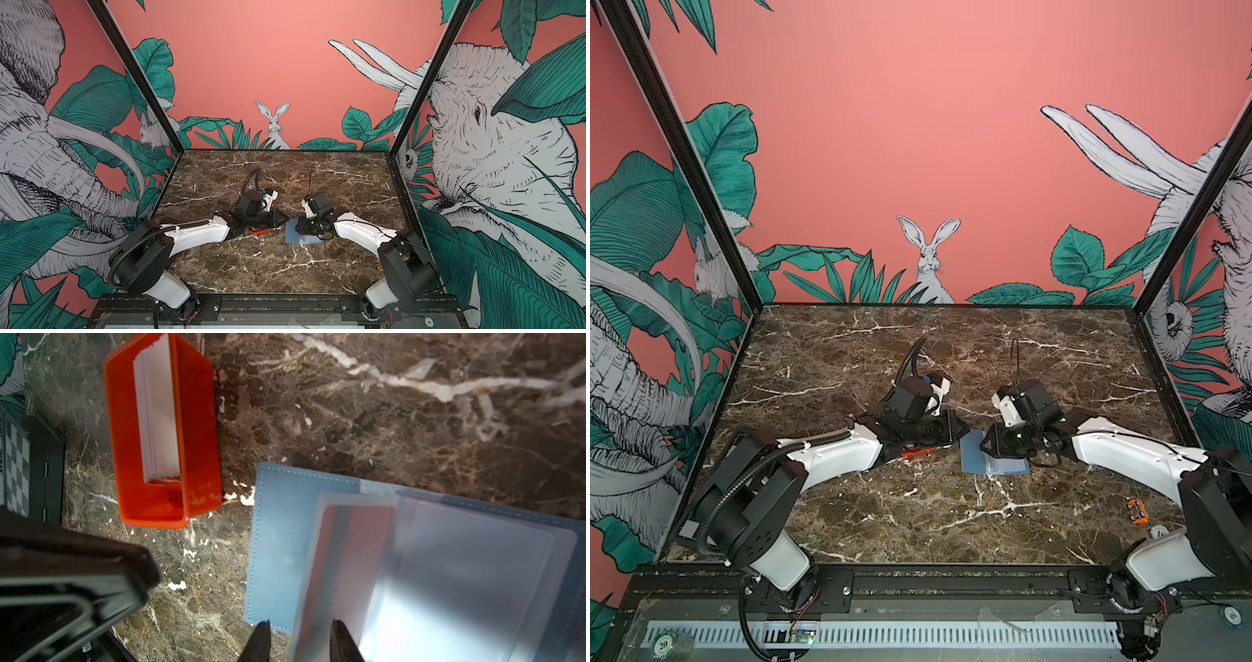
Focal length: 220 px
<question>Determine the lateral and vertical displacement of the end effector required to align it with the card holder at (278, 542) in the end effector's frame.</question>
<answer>0.4 in to the left and 0.4 in up</answer>
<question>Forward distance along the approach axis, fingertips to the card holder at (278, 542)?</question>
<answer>2.0 in</answer>
